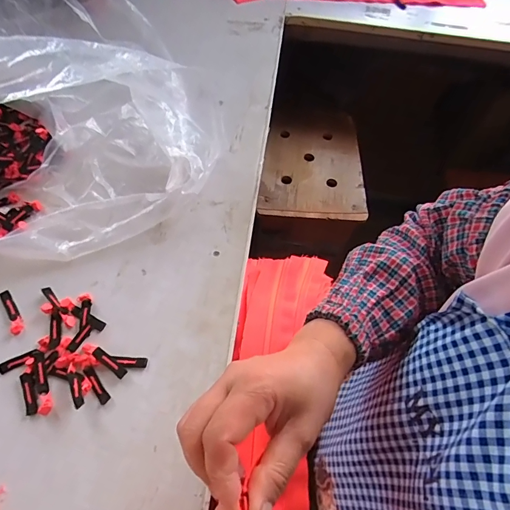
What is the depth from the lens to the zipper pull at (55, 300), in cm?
45.4
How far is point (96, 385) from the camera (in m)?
0.407
